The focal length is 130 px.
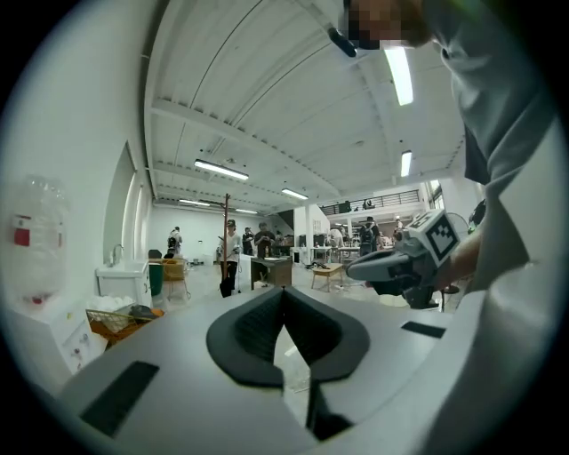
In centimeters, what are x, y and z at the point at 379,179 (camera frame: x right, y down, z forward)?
(316.7, -142.3, 377.5)

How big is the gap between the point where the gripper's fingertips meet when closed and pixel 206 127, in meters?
2.30

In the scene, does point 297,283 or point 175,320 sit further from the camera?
point 297,283

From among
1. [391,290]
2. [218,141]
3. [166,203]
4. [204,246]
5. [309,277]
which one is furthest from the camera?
[204,246]

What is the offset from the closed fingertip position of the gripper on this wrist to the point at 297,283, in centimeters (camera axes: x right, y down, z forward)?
(36.3, 154.1, 320.6)

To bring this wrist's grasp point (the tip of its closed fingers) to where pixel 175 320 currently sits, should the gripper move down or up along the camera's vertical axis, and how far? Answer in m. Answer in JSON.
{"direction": "down", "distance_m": 1.302}

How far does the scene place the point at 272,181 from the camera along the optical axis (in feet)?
13.47

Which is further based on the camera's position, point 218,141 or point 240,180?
point 240,180

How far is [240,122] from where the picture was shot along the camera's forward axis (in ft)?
5.71

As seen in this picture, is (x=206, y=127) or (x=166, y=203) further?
(x=166, y=203)

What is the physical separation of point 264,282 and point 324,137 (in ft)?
10.49

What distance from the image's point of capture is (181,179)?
343.7cm

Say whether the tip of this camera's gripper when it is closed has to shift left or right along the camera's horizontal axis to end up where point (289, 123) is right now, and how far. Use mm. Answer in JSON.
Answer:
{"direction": "right", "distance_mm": 92}

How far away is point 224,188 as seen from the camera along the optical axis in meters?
4.50

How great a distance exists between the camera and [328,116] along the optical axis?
65.52 inches

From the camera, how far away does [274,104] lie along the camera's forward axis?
4.840ft

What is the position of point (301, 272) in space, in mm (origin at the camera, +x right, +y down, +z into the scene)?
(651, 1727, 4501)

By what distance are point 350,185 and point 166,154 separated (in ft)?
17.72

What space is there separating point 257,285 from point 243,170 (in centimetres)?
293.7

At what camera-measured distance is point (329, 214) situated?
578.9 centimetres

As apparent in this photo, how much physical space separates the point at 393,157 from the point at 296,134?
229.4 centimetres

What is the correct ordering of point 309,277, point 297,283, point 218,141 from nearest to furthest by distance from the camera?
point 218,141, point 297,283, point 309,277

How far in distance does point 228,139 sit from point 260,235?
2234 mm

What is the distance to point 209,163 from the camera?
2.32 m

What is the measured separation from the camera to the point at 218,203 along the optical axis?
570.1 cm

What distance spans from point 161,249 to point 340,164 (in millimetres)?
6704

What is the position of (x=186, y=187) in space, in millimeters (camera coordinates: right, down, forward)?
(-3479, -1262, 4145)
